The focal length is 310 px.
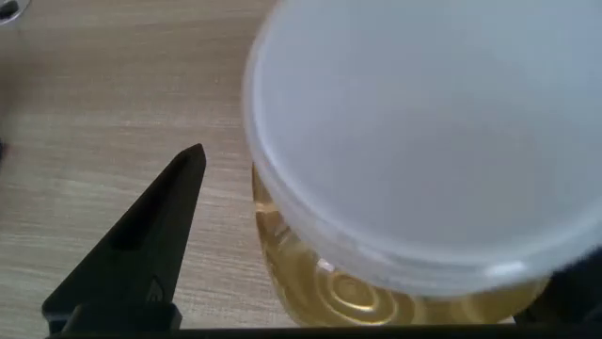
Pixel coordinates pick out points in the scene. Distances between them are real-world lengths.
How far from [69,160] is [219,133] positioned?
0.427ft

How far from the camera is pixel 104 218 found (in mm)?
224

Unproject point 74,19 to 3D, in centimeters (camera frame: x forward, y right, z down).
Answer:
(31.1, -23.1, -15.3)

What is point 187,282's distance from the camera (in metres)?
0.199

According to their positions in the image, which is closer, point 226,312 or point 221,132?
point 226,312

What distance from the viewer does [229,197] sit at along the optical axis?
216mm

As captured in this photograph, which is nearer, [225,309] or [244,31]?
[225,309]

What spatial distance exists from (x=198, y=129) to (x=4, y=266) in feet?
0.567

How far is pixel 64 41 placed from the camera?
11.87 inches

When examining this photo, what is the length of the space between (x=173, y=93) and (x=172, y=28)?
0.075 metres

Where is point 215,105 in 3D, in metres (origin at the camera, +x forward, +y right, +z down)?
(0.245, -0.067, -0.050)

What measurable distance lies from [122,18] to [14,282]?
24.8cm

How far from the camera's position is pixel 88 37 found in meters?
0.298

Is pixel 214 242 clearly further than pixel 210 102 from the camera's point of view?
No

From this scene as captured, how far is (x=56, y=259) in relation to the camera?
218 millimetres

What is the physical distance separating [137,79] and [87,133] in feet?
0.203

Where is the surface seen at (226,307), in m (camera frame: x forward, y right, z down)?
(0.190, -0.046, 0.087)

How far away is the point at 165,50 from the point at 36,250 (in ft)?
0.627

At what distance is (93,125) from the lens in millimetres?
257

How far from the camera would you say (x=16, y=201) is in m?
0.242

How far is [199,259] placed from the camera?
0.203 meters
